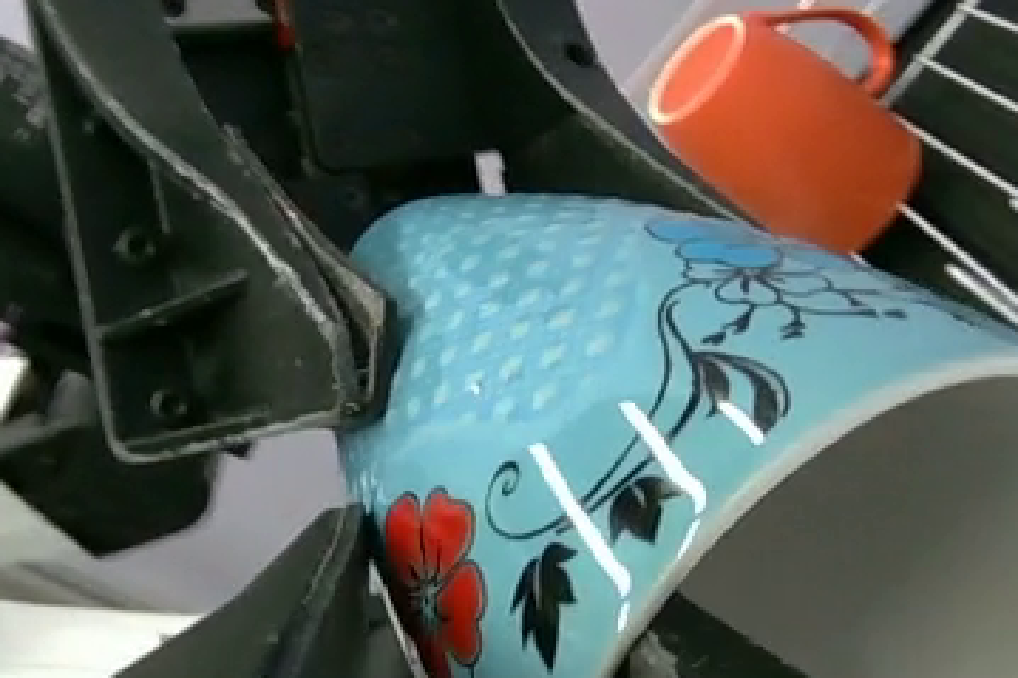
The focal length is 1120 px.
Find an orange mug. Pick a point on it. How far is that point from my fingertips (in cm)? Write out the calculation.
Where the fingertips would meet: pixel (465, 509), depth ≈ 14.9 cm
Orange mug: pixel (781, 131), depth ≈ 47.3 cm
Forward = object depth − fingertip depth = 47.3 − 14.9 = 32.4 cm
Right of the fingertips ≈ 13.1 cm
Down from the fingertips ≈ -12.1 cm
Total distance = √(forward² + right² + down²) = √(32.4² + 13.1² + (-12.1)²) = 37.0 cm
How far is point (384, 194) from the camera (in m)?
0.239
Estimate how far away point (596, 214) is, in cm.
15.6
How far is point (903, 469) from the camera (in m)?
0.153
